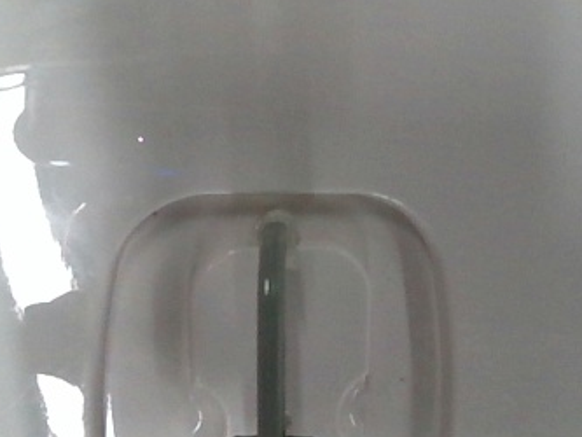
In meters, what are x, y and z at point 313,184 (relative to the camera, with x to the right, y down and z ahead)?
(0.006, -0.009, 0.185)

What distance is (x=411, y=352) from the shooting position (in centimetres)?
19.1

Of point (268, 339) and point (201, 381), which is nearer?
point (268, 339)

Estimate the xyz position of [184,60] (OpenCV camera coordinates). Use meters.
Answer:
(-0.028, -0.041, 0.179)

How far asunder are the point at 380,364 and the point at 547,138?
78 mm

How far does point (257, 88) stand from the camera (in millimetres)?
180

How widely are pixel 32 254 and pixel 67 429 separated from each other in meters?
0.048

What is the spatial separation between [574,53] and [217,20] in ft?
0.315

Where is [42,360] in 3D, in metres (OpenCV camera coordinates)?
(-0.066, 0.038, 0.182)

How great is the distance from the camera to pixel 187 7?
177mm

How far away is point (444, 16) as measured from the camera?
17.9cm

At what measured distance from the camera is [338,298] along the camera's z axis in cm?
18.9

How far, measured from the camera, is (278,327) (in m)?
0.169

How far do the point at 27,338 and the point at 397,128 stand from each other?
114 mm

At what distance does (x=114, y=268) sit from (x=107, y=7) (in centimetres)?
6.8

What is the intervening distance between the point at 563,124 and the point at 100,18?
127mm

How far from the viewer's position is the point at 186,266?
0.185 m

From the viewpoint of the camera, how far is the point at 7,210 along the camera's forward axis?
178 millimetres

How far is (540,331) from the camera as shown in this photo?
0.627 ft
